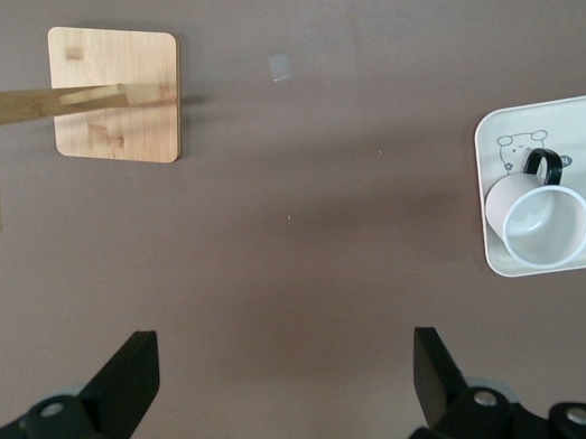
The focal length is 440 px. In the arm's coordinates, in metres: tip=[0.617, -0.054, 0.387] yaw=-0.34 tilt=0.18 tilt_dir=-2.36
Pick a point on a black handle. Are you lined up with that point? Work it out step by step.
Black handle: at (552, 178)
Where the gripper would land: (331, 147)
Offset right in the picture ≈ 0.247 m
Offset up in the picture ≈ -0.025 m
Picture right, in the arm's axes = (cos(yaw), sin(yaw)) = (cos(-0.34), sin(-0.34)) = (0.943, -0.333)
Picture up, in the arm's axes = (-sin(yaw), cos(yaw)) = (0.333, 0.943)
Move = offset right * picture right + offset up * picture up = 0.247 * (0.943, -0.333) + (-0.025) * (0.333, 0.943) = (0.225, -0.106) m
Target = tip + move = (0.617, -0.054) + (0.225, -0.106) = (0.842, -0.160) m
Distance to move = sqrt(0.225^2 + (-0.106)^2) = 0.249 m
Lined up (within 0.02 m)? 0.249 >= 0.02, so no
